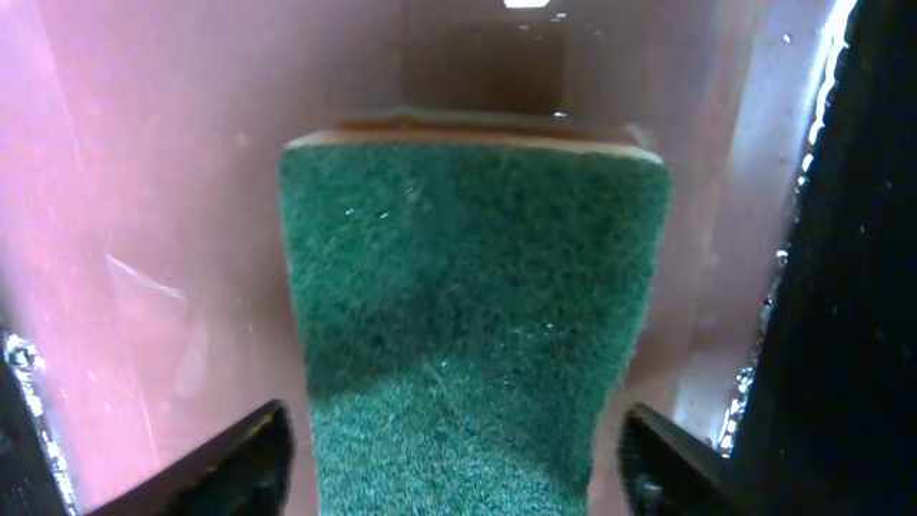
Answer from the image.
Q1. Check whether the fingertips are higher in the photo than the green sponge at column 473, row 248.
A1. no

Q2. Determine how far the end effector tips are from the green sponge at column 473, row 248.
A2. approx. 4.5cm

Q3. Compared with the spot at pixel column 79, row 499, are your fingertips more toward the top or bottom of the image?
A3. top

